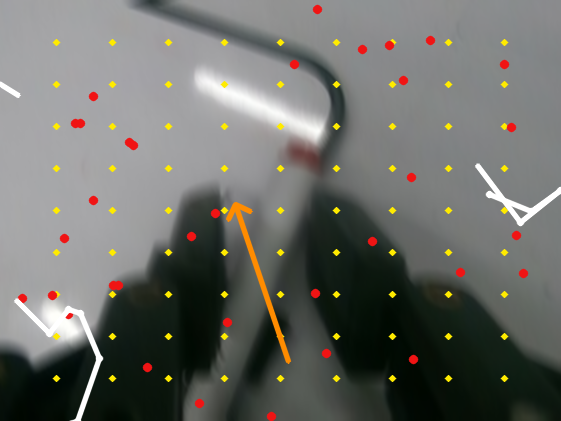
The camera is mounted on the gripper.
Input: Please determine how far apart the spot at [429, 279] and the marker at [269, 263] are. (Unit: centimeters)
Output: Just about 3.1 cm.
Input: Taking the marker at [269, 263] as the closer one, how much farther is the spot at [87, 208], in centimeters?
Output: Estimated 3.1 cm.
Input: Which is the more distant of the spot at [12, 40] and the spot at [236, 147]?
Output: The more distant is the spot at [12, 40].
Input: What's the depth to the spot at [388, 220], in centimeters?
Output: Roughly 11.3 cm from the viewpoint.
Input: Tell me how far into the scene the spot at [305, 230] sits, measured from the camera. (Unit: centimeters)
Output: Estimated at 10.6 cm.
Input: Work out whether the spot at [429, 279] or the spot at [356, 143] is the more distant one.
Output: The spot at [356, 143], by depth.
